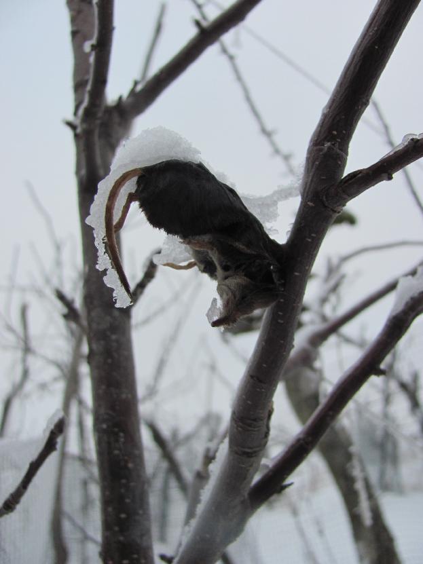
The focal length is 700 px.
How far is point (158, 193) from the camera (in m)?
0.299
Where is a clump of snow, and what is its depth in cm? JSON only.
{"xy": [151, 155], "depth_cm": 30.9}
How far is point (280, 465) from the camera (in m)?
0.388
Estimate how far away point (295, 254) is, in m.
0.311
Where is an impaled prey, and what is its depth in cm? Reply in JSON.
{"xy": [205, 233], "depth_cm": 30.3}
